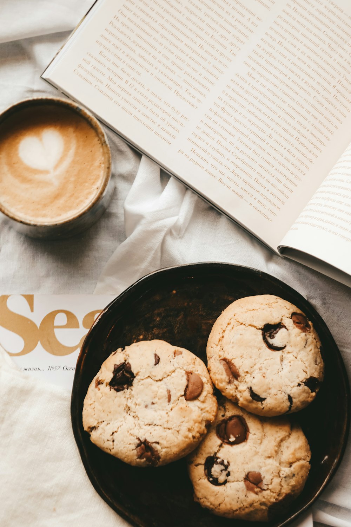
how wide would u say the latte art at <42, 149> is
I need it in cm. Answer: 3.0 centimetres wide.
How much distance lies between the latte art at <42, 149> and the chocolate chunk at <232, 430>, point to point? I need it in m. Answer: approx 0.218 metres
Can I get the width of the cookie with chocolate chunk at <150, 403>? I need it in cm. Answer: It measures about 8.2 centimetres.
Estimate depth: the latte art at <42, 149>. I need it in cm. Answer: It's 35.2 centimetres away.
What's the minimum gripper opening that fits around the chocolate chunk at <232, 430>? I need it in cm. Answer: 2.0 centimetres
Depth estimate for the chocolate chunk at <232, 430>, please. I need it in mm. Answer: Close to 332 millimetres.
